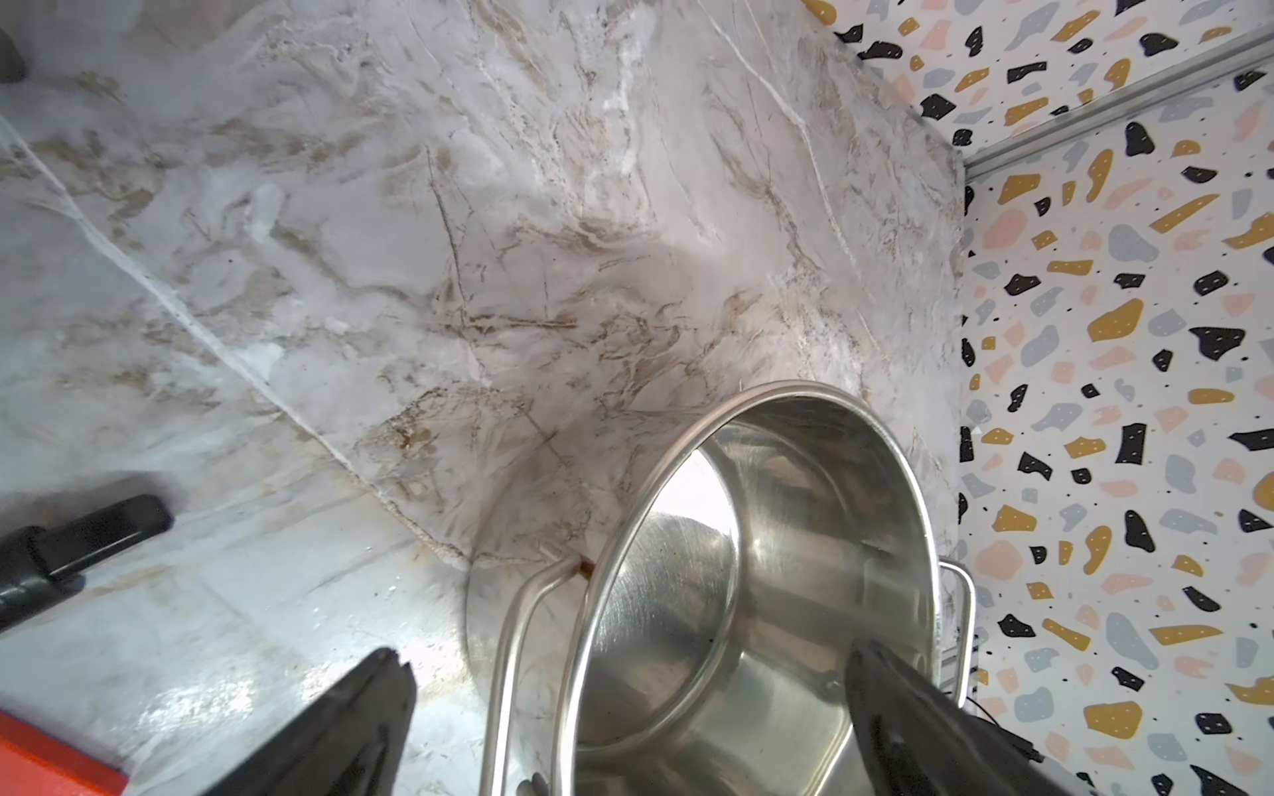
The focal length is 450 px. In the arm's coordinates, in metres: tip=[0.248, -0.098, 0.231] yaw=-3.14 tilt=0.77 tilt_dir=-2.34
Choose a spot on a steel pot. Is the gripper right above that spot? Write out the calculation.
Steel pot: pixel (757, 586)
Where the gripper would land: (528, 591)
Error right in the picture ≈ 0.260 m
Error up in the picture ≈ -0.074 m
Picture right, in the arm's axes = (cos(yaw), sin(yaw)) = (cos(-3.14), sin(-3.14)) = (-1.000, -0.002)
Picture up, in the arm's axes = (-sin(yaw), cos(yaw)) = (0.002, -1.000)
Move = error right · picture right + error up · picture up = 0.260 · (-1.000, -0.002) + (-0.074) · (0.002, -1.000) = (-0.260, 0.073) m
Target = tip + move = (0.248, -0.098) + (-0.260, 0.073) = (-0.012, -0.025) m
Distance to move = √((-0.260)² + 0.073²) = 0.270 m
Lined up (within 0.02 m)? 0.270 ≥ 0.02, so no
